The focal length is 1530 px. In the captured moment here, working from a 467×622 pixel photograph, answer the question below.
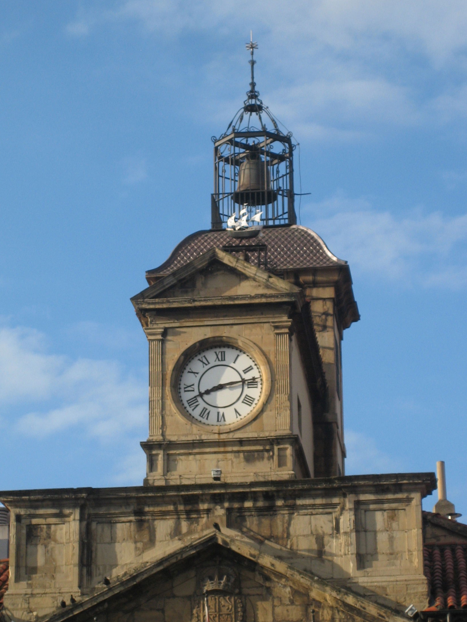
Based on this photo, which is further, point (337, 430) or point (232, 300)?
point (337, 430)

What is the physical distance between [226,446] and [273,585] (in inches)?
145

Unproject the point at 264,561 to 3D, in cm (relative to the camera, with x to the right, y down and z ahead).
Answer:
(63, 503, 3070)

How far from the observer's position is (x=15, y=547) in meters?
31.8

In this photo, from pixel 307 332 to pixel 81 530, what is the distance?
759 centimetres

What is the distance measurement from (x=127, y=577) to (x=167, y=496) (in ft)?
6.34

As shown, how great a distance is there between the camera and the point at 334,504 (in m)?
31.4

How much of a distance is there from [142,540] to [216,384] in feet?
13.7

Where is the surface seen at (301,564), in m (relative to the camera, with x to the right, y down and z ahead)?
(1.38, 5.14, 31.00)

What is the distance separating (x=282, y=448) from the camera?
3300cm

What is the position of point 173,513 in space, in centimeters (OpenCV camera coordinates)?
(-123, 420, 3165)

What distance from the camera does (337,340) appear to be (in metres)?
43.5

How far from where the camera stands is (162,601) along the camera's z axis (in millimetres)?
30915

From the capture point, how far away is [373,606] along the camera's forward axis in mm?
29998

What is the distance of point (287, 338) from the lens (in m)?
33.9

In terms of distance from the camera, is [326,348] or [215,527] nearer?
[215,527]

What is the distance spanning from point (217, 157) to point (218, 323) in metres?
11.8

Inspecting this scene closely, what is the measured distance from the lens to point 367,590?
30.6 metres

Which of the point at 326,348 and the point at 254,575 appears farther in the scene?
the point at 326,348

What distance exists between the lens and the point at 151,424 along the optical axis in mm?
33606

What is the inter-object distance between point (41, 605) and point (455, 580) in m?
8.49
